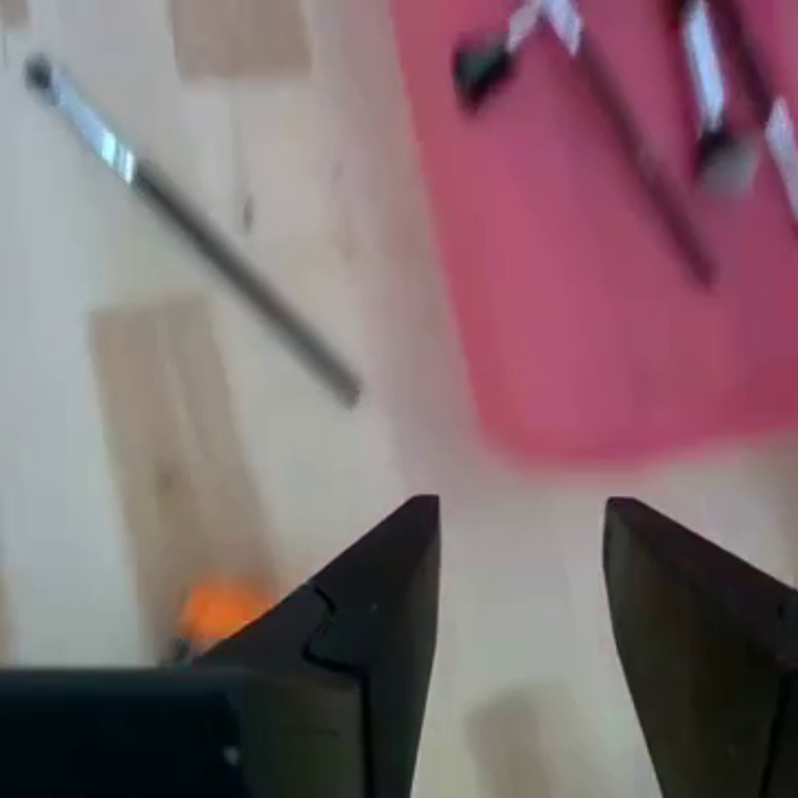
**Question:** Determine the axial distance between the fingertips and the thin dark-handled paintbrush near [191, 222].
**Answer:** Roughly 14.9 cm.

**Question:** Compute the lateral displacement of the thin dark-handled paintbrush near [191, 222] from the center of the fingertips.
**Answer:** Something like 9.9 cm to the left.

